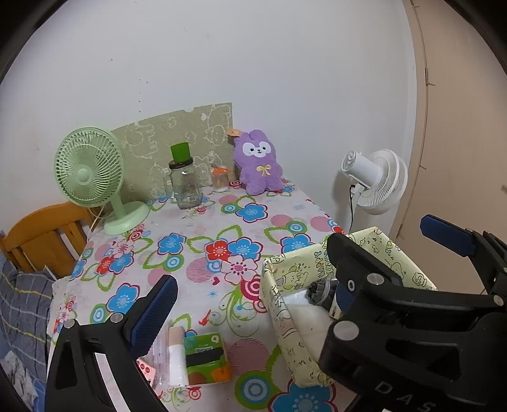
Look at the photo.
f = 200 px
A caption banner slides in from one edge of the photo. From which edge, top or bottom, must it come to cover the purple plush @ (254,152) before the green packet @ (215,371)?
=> top
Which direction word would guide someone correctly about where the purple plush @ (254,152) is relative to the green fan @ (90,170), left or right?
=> right
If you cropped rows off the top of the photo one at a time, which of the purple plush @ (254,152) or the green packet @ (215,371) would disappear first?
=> the purple plush
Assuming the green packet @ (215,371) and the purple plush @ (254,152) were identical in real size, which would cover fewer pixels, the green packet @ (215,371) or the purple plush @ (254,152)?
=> the purple plush
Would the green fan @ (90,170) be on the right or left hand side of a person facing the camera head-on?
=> right
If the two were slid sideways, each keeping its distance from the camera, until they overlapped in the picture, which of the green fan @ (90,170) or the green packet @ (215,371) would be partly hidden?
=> the green fan
